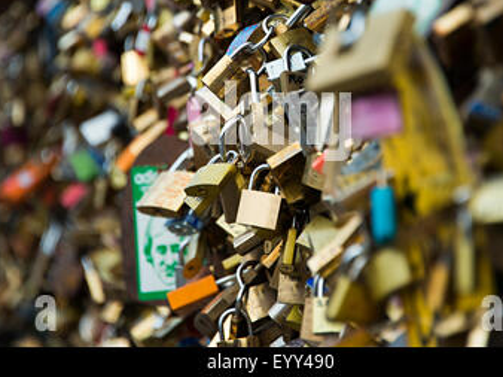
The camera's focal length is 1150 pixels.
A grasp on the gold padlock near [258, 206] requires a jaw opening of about 0.04 m.
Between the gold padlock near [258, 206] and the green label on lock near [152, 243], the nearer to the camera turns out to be the gold padlock.
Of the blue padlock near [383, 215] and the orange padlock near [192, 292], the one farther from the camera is the orange padlock.
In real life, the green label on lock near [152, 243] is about 0.14 m long.
